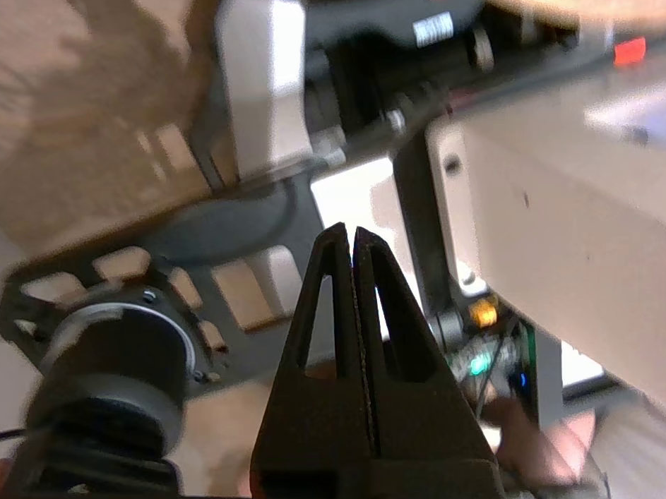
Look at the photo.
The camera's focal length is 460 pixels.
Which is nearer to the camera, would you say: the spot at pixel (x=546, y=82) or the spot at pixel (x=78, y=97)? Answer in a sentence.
Checking the spot at pixel (x=546, y=82) against the spot at pixel (x=78, y=97), the one with less depth is the spot at pixel (x=546, y=82).

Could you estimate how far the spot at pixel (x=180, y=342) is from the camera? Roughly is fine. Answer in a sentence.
In this image, the depth of the spot at pixel (x=180, y=342) is roughly 29 centimetres.

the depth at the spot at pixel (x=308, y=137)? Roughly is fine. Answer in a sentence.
Along the camera's viewing axis, the spot at pixel (x=308, y=137) is 57 centimetres out.

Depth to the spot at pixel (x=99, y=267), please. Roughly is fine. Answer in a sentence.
The spot at pixel (x=99, y=267) has a depth from the camera of 30 centimetres.

